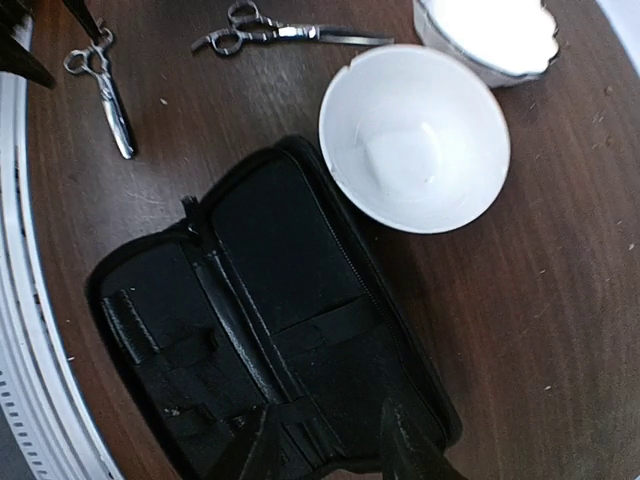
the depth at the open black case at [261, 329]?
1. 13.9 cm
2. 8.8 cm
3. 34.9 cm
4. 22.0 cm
4
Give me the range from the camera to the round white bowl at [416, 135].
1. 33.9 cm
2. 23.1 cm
2
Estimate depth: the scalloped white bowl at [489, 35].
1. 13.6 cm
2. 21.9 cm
2
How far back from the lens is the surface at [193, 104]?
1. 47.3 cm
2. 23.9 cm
2
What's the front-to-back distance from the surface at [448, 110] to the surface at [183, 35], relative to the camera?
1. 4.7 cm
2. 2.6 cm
1
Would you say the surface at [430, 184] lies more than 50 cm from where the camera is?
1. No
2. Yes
1
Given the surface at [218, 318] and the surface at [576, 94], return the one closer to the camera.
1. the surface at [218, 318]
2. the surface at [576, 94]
1
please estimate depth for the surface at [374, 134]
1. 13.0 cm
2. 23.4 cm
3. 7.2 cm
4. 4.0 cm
2
